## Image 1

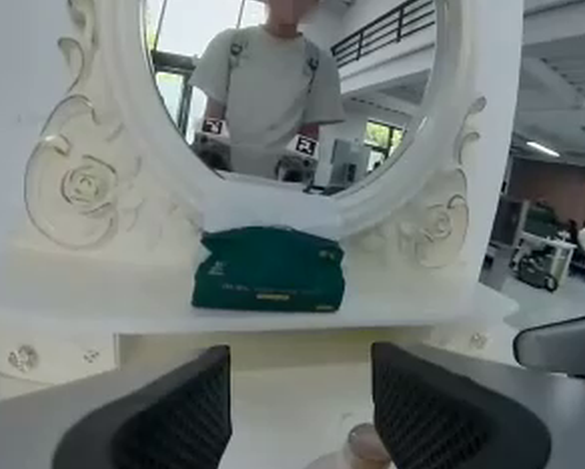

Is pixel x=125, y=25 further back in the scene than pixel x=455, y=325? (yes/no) no
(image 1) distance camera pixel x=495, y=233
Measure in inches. 130.8 inches
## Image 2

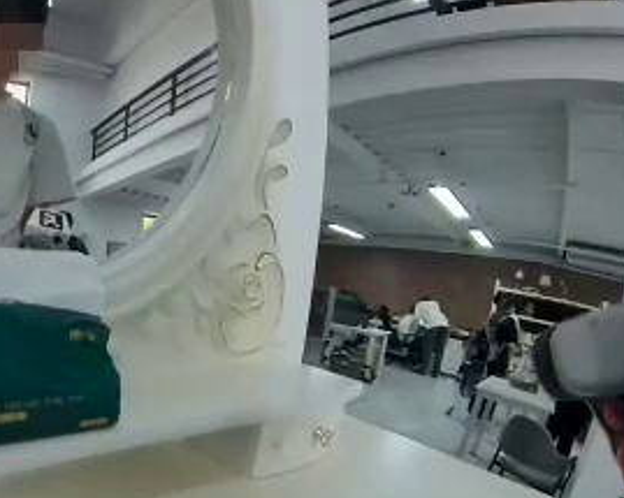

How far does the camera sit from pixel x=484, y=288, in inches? 229.4 inches
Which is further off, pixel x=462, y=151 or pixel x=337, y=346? pixel x=337, y=346
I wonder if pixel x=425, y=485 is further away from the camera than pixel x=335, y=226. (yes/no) no
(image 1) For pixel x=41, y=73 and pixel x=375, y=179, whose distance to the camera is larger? pixel x=375, y=179
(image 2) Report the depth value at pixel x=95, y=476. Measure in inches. 8.9 inches
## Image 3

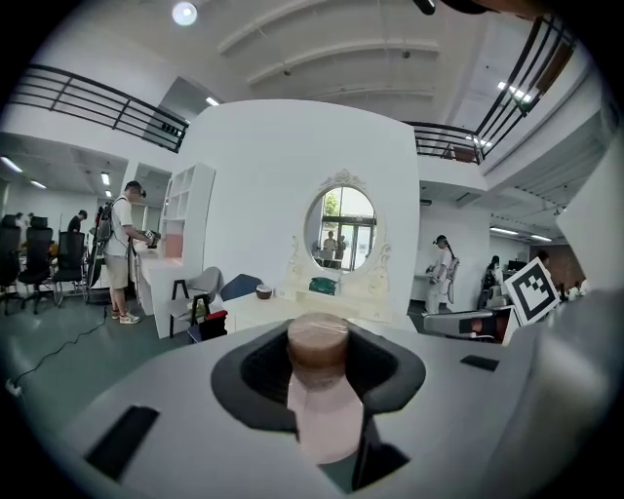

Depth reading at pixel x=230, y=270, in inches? 49.9 inches
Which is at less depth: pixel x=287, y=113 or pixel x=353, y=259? pixel x=353, y=259
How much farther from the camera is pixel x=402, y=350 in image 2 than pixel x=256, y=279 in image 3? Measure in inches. 184.2 inches
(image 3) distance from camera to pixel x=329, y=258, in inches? 36.3 inches
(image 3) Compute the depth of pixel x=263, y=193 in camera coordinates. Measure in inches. 44.4 inches
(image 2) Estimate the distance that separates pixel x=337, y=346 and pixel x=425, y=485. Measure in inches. 186.1 inches
